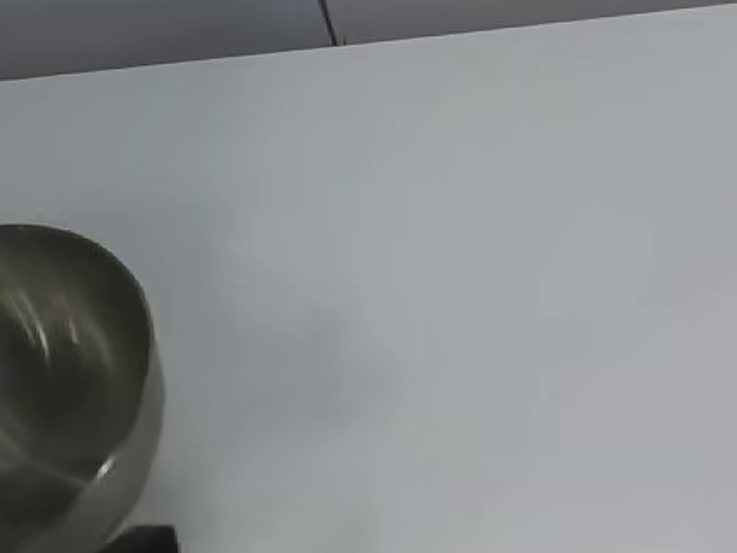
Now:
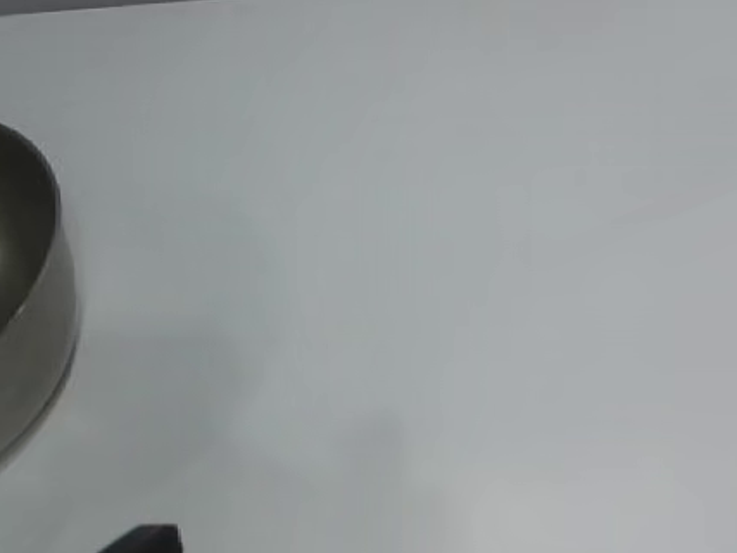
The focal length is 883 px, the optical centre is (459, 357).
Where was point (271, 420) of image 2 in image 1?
[332, 493]
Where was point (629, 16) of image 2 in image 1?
[644, 72]
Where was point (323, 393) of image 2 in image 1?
[375, 466]
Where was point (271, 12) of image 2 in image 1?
[310, 73]
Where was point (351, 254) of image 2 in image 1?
[394, 329]
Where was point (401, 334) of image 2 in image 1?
[440, 408]
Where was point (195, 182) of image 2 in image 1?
[253, 257]
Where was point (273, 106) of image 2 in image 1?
[317, 175]
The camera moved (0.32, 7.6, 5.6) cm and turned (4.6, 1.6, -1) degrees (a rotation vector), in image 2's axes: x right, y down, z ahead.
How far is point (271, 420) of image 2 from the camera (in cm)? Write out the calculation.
Same point in image 1: (332, 493)
Lens distortion: small
Corrected for the turn = (332, 493) rotated by (-4.6, -1.6, 1) degrees = (301, 565)
Parallax in y = 565 − 420 = 145 px
Pixels from centre = 565 − 357 = 208 px
Depth = (focal length × move down − pixels from centre × move ahead) ÷ parallax = (883 × 7.6 − 208 × 5.6) ÷ 145 = (6710.8 − 1164.8) ÷ 145 = 5546 ÷ 145 = 38.2 cm
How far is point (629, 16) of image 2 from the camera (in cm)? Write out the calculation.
Same point in image 1: (644, 72)
Lens distortion: small
Corrected for the turn = (644, 72) rotated by (-4.6, -1.6, 1) degrees = (619, 153)
Parallax in y = 153 − 16 = 137 px
Pixels from centre = 153 − 357 = -204 px
Depth = (focal length × move down − pixels from centre × move ahead) ÷ parallax = (883 × 7.6 − (-204) × 5.6) ÷ 137 = (6710.8 − (-1142.4)) ÷ 137 = 7853.2 ÷ 137 = 57.3 cm
